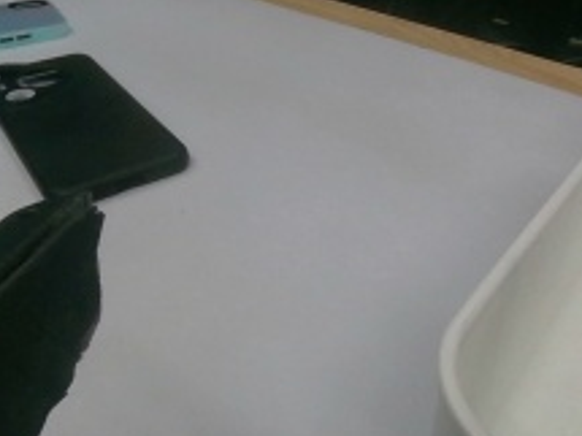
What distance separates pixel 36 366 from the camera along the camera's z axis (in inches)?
2.95

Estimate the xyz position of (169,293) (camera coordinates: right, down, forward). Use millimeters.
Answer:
(-51, 31, 247)

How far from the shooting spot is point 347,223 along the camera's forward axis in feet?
0.934

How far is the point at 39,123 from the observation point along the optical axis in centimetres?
33.4

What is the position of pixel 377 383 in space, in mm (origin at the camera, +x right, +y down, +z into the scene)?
(31, 59, 214)

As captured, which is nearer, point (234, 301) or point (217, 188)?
point (234, 301)

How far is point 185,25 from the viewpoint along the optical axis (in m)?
0.486

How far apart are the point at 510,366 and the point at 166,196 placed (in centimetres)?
18.2

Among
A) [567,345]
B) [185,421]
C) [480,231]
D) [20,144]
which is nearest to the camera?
[185,421]

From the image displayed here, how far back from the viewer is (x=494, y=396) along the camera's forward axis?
0.190 metres

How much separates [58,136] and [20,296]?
0.276 metres

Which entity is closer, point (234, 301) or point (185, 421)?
point (185, 421)

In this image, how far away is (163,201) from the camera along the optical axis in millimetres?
295

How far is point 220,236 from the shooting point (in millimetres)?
275

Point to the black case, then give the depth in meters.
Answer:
[79, 120], 0.338 meters

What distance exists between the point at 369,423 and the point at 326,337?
0.129ft

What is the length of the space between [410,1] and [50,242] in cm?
169.4

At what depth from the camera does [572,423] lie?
20.1 centimetres
